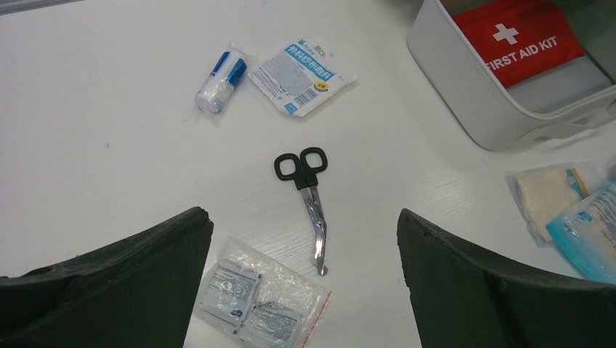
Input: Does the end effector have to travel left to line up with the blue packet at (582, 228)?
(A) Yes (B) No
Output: (B) No
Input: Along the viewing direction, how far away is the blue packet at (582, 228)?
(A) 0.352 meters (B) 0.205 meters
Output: (A) 0.352 meters
